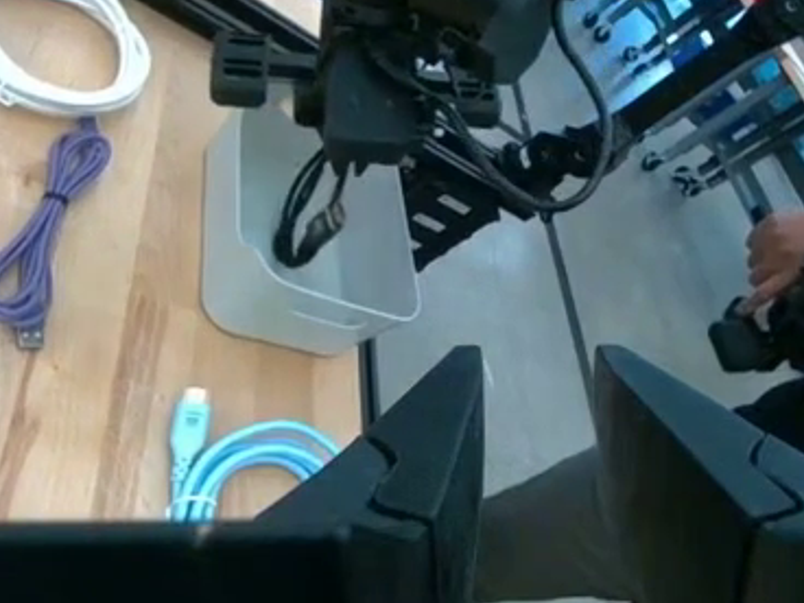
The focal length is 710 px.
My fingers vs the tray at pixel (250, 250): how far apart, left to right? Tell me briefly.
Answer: Something like 14.9 centimeters to the left.
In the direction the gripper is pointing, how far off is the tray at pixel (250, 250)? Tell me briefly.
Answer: Approximately 32.2 centimeters.
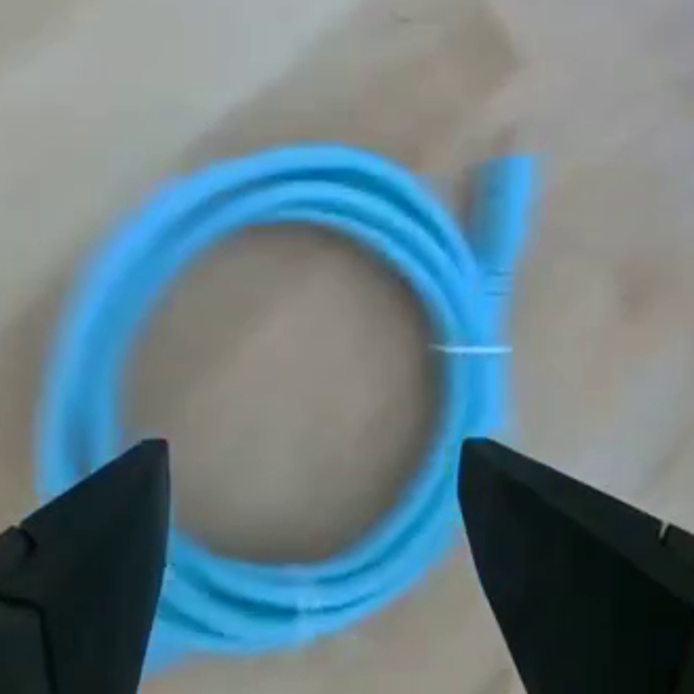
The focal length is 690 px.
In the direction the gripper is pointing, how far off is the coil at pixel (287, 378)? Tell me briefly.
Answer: Approximately 8.3 centimeters.
